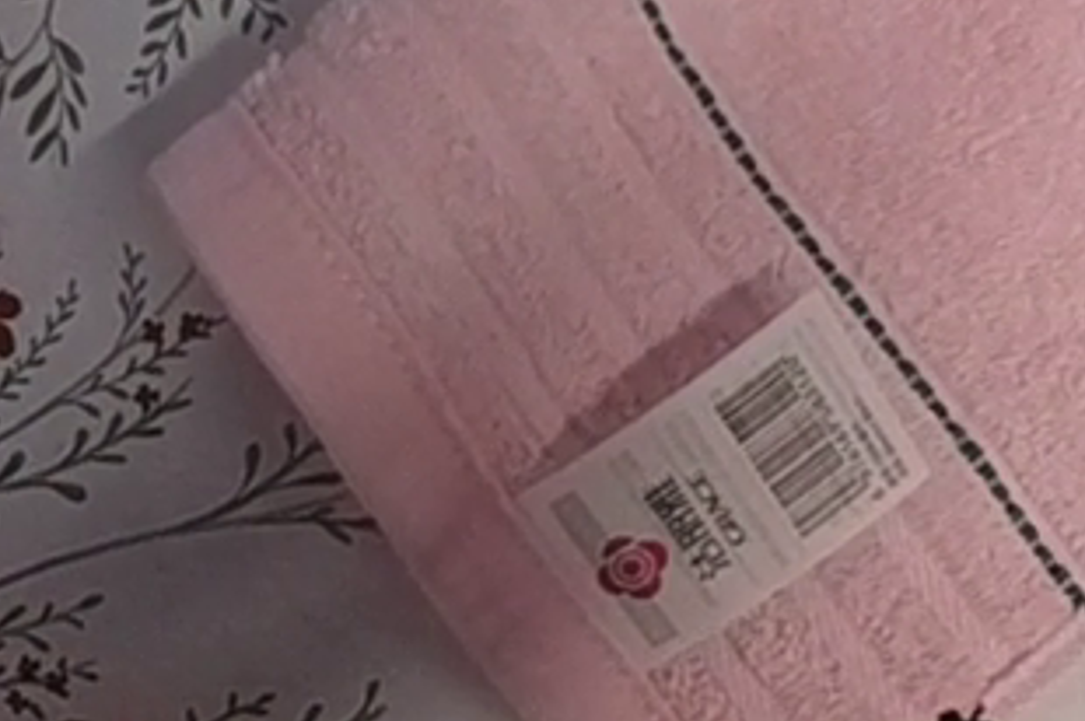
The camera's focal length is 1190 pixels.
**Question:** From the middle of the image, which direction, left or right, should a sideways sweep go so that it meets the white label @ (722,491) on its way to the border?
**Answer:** Right.

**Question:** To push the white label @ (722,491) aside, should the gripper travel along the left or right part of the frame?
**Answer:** Right.

